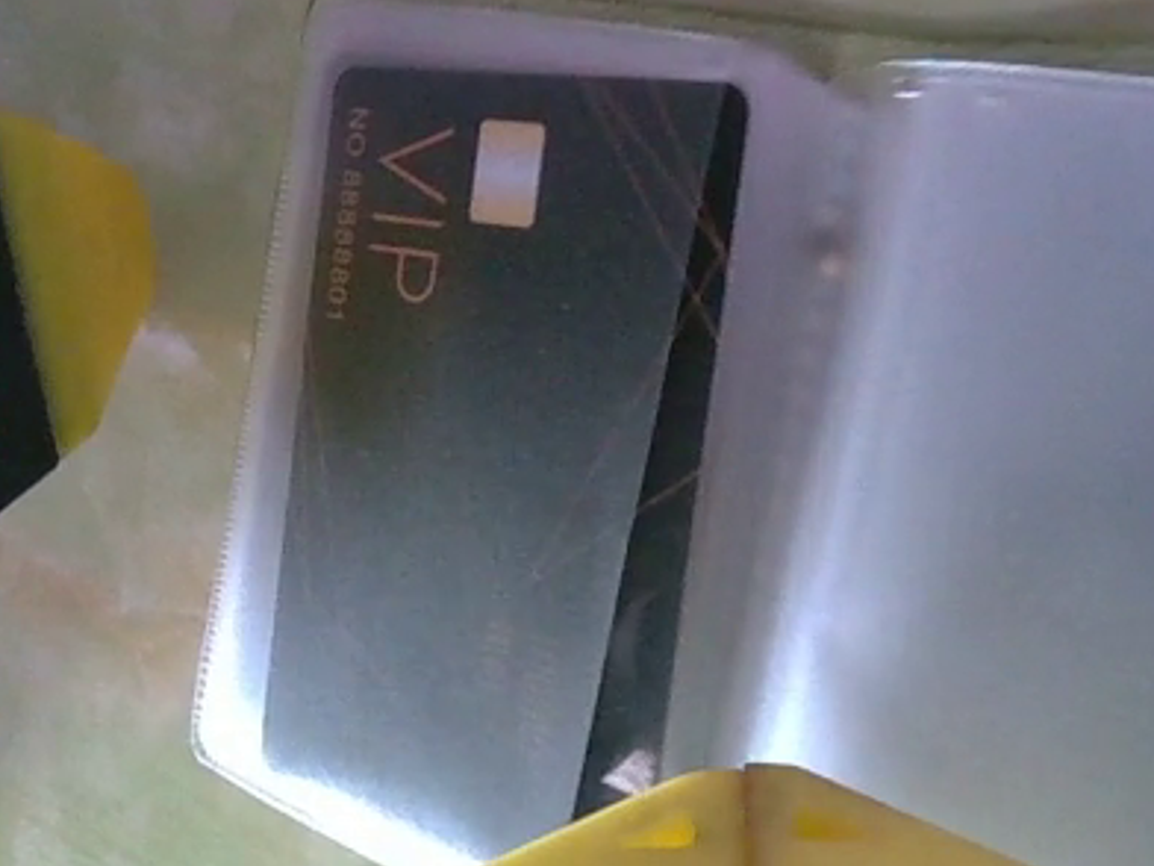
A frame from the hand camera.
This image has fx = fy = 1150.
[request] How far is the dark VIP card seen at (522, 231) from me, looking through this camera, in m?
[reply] 0.122m.
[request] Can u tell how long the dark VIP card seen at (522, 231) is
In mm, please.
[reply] 85mm.
